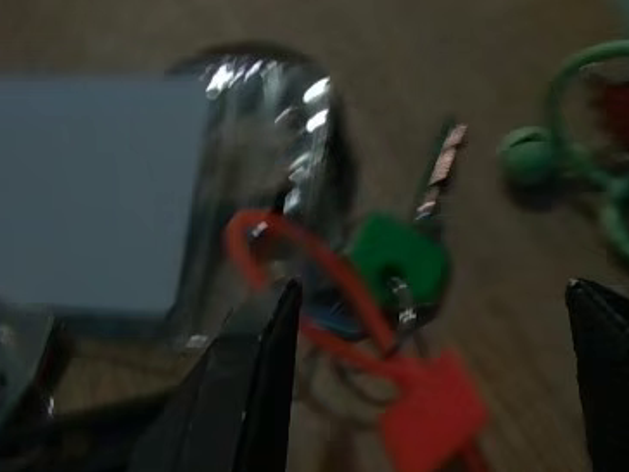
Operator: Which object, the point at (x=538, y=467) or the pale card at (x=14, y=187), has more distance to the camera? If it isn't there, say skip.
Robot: The pale card at (x=14, y=187).
